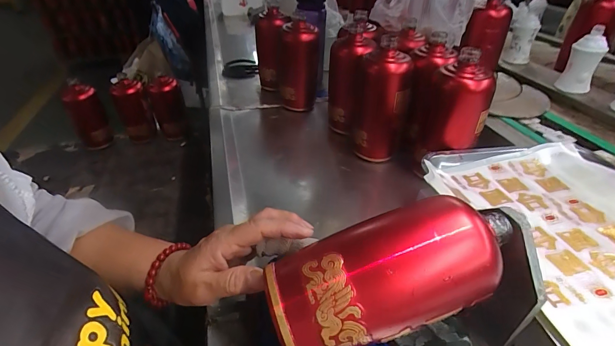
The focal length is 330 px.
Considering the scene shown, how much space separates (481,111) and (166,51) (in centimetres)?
140.4

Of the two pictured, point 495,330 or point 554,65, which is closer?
point 495,330

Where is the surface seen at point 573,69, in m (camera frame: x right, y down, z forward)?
(0.538, -0.210, 0.667)

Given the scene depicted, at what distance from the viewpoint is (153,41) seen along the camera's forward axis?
4.790 feet

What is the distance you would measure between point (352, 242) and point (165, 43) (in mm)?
1504

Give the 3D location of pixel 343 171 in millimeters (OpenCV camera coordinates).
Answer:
(60, -2, 544)

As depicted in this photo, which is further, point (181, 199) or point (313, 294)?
point (181, 199)

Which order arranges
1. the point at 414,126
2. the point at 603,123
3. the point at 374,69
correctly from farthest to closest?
the point at 603,123 > the point at 414,126 > the point at 374,69

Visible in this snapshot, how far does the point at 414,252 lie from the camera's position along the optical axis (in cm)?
23.8

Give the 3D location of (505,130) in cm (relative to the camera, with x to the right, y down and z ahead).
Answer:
(36.0, -7.6, 60.0)

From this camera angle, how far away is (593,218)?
37.6 centimetres

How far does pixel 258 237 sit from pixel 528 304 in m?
0.221

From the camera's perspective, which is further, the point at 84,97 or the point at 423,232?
the point at 84,97

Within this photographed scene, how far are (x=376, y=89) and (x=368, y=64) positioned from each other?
0.182 feet

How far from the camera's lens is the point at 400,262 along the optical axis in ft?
0.764

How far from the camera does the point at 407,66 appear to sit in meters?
0.489

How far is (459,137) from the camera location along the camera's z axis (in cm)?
46.3

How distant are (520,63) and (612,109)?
26.9 cm

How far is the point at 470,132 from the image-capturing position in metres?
0.452

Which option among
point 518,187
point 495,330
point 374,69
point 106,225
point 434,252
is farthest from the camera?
point 374,69

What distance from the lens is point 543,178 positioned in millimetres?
437

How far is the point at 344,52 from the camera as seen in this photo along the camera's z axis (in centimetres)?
55.2

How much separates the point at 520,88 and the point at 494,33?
138 mm
